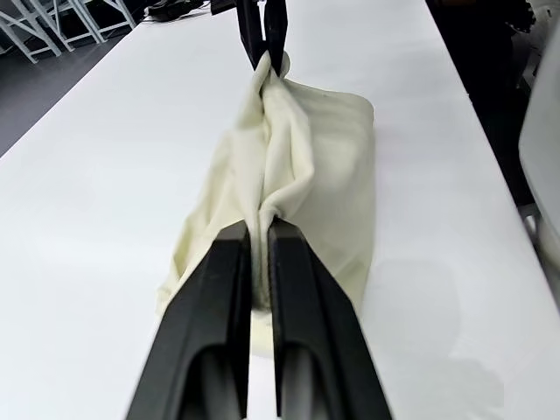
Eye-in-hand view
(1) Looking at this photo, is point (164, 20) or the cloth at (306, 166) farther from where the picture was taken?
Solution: point (164, 20)
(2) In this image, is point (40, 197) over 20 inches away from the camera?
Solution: nope
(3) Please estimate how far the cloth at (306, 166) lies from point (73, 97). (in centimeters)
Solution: ~65.1 centimeters
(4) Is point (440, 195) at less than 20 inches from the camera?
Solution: yep
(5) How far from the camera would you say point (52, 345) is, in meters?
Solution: ~0.218 meters
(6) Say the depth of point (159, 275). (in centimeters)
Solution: ~23.5 centimeters
